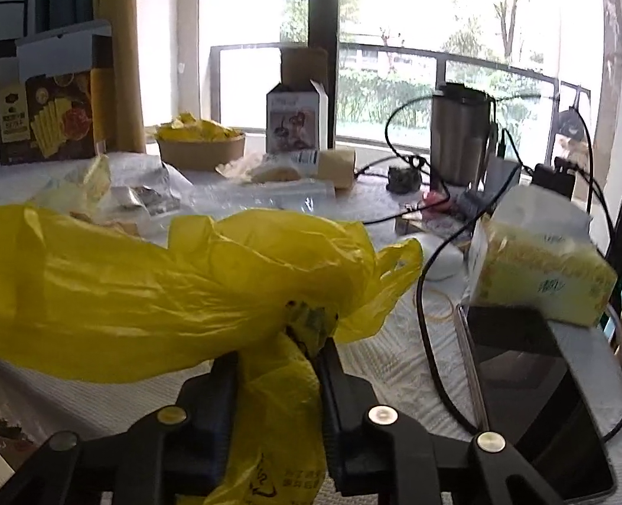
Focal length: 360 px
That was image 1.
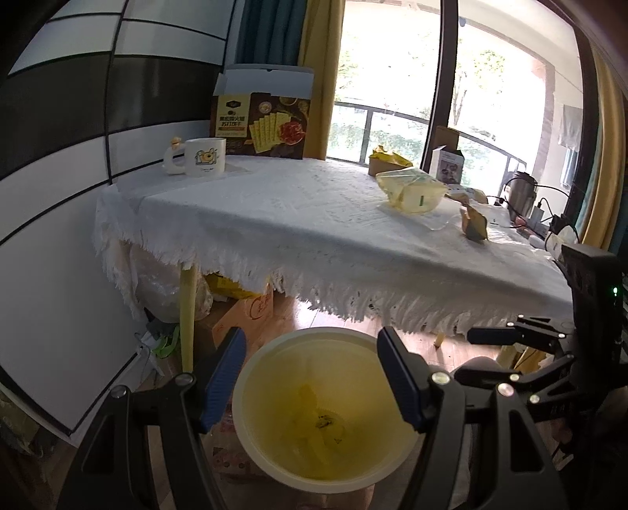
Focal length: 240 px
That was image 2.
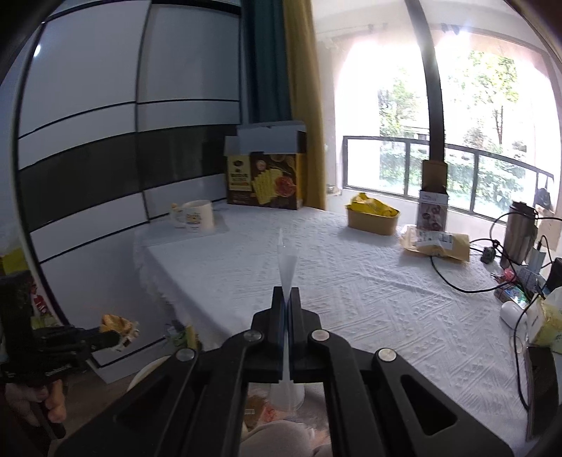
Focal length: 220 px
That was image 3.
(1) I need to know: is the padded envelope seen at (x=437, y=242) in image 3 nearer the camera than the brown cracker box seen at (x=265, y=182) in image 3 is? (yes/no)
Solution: yes
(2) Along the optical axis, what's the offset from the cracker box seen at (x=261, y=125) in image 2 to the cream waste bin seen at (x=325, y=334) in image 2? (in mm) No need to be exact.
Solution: -333
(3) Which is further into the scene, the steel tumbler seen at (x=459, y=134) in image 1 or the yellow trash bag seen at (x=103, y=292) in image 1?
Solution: steel tumbler
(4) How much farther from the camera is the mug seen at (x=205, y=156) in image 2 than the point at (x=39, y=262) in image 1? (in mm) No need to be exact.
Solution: 366
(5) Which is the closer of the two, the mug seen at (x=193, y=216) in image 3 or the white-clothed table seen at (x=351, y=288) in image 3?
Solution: white-clothed table
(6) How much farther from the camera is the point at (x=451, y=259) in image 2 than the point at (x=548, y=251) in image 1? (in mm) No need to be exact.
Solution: 47
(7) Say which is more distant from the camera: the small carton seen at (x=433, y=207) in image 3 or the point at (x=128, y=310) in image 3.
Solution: point at (x=128, y=310) in image 3
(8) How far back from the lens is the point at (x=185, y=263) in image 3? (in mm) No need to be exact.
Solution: 457
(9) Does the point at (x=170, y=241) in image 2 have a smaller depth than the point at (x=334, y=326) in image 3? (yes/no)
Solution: no
